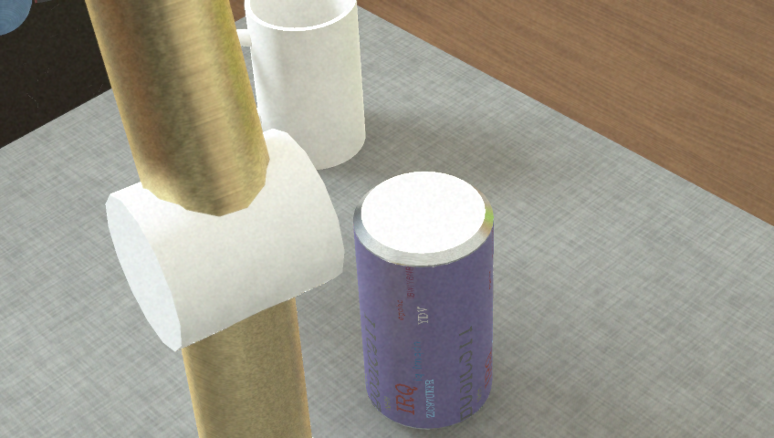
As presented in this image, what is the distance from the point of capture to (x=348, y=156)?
880 millimetres

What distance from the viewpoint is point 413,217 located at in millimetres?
654

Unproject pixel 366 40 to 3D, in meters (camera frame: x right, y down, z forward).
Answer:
(-0.014, -0.125, 0.981)

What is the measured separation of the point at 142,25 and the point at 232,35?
35mm

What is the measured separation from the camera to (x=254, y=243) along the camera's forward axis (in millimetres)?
511

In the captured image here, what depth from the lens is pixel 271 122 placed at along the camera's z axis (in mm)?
863

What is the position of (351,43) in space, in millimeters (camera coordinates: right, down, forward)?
(-21, -104, 835)

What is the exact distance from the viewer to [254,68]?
85.1 centimetres

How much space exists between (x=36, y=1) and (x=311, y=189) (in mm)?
297

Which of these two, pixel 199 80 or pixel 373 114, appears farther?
pixel 373 114

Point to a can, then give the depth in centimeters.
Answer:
(425, 297), 64.8 centimeters

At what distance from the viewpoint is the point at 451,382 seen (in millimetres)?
690

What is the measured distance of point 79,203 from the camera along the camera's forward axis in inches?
33.93

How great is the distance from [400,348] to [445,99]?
28.9 cm

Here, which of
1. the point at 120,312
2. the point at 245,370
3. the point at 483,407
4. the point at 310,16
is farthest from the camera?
the point at 310,16

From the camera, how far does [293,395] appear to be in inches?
22.81

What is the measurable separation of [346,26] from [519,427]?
261 millimetres

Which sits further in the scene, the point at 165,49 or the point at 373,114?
the point at 373,114
